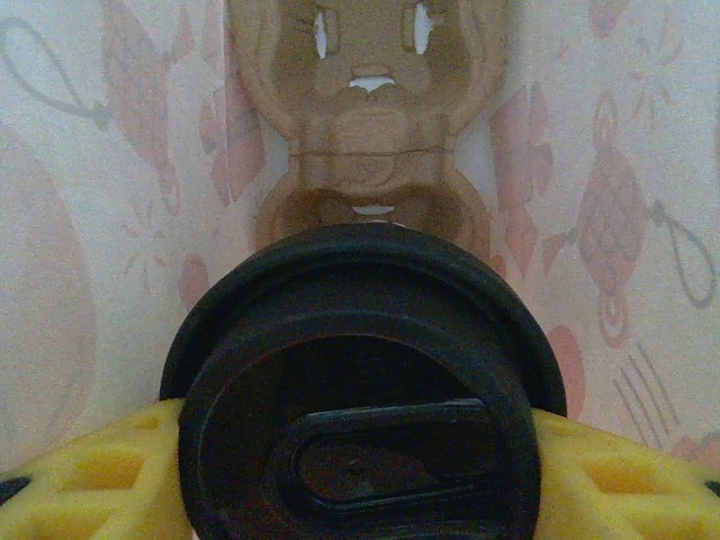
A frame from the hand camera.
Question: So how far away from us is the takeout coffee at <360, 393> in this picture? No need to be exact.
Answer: 8 cm

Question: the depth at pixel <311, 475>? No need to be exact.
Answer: 8 cm

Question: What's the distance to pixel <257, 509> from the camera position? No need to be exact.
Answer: 8 cm

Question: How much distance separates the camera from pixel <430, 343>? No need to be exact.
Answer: 7 cm

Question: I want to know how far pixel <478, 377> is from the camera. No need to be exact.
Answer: 7 cm

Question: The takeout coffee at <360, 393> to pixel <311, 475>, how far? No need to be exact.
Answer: 2 cm

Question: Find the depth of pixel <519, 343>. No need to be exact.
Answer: 9 cm

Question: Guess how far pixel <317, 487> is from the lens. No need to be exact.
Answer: 8 cm

